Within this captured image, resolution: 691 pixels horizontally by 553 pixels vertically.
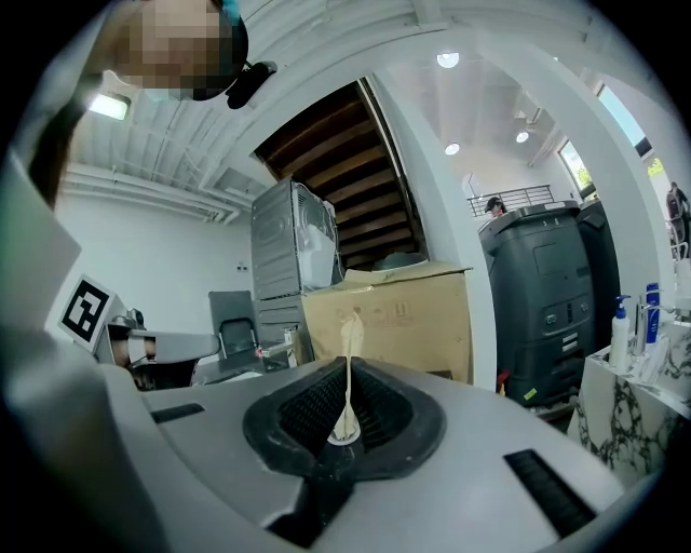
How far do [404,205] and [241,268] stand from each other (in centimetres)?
265.3

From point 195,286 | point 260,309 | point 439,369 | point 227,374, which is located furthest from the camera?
point 195,286

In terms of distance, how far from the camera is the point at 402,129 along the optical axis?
86.5 centimetres

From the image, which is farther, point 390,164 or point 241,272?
point 241,272

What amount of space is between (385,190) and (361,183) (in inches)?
12.45

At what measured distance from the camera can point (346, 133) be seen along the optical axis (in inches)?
51.43

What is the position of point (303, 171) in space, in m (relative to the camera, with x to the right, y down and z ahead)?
(-0.484, -1.204, 1.634)

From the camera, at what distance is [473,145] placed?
11.403ft

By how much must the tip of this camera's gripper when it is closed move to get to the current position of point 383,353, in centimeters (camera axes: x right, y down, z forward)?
(11.2, 16.4, 32.9)

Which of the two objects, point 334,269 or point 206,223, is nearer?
point 334,269

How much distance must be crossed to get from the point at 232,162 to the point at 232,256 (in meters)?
1.516

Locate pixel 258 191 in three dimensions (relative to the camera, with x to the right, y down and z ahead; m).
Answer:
(-1.281, -1.248, 2.057)

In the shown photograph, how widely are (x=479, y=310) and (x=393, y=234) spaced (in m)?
1.907

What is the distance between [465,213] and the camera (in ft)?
1.710

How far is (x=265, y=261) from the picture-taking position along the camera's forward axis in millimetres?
1089

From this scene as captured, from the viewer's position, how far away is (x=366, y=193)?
5.950 ft

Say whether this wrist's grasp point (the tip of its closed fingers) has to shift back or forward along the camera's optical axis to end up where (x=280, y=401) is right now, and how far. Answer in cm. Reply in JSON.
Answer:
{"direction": "back", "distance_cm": 5.3}

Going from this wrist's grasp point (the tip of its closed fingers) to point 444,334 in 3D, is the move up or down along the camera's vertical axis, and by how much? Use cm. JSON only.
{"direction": "down", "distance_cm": 8.9}

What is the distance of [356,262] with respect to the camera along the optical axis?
9.020 ft

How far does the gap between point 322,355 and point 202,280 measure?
2.405 meters

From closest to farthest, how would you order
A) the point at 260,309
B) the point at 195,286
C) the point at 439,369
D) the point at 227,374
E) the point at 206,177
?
1. the point at 439,369
2. the point at 227,374
3. the point at 260,309
4. the point at 206,177
5. the point at 195,286

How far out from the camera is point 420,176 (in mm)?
915

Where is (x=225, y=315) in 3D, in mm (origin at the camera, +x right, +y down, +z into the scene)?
(-1665, 526, 1916)

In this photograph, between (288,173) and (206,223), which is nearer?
(288,173)

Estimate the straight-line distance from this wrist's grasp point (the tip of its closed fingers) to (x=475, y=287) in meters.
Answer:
0.609

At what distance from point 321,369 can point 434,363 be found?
0.423 m

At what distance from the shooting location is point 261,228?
3.697ft
